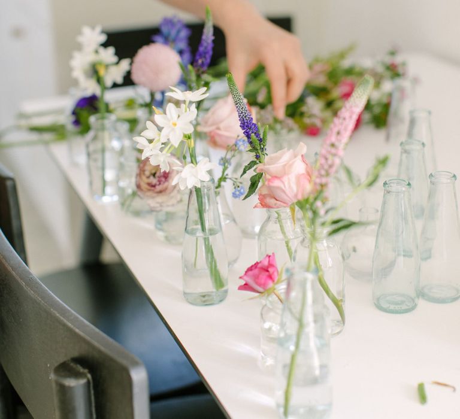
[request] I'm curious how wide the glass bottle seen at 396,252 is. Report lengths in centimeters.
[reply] ~4.9 cm
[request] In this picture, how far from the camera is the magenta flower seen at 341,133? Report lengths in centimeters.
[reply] ~100.5 cm
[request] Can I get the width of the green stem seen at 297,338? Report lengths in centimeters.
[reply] ~0.5 cm
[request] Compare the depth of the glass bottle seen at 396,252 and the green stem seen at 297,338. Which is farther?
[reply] the glass bottle
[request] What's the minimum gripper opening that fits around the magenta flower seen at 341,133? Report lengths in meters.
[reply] ~0.021 m
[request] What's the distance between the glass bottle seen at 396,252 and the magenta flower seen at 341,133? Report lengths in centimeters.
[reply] ~29.2 cm
